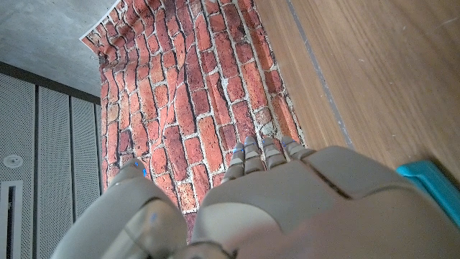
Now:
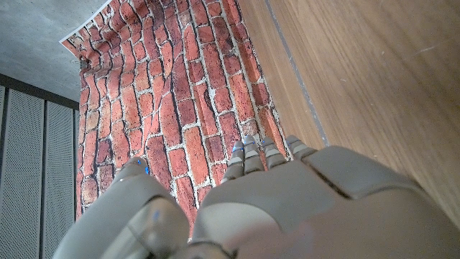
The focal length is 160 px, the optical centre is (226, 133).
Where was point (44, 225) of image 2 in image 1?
[76, 209]
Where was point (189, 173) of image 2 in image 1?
[204, 161]
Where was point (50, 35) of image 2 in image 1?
[71, 33]
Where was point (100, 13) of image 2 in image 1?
[114, 8]
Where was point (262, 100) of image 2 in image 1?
[275, 87]
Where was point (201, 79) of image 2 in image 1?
[214, 69]
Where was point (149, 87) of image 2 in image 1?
[163, 79]
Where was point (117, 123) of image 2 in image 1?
[135, 114]
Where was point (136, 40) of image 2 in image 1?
[150, 33]
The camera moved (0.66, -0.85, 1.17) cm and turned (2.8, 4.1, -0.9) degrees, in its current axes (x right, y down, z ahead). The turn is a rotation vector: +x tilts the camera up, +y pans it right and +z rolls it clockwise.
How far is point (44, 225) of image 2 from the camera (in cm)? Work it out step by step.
In image 1: (76, 209)
Lens distortion: small, but non-square pixels can throw off triangulation
Depth: about 99.2 cm
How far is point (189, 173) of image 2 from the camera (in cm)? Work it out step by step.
In image 1: (204, 161)
Lens distortion: small
With the camera's turn undone = (204, 161) rotated by (-2.8, -4.1, 0.9) degrees = (191, 169)
Disparity in y = 169 - 173 = -4 px, too small to triangulate
Depth: about 55.7 cm
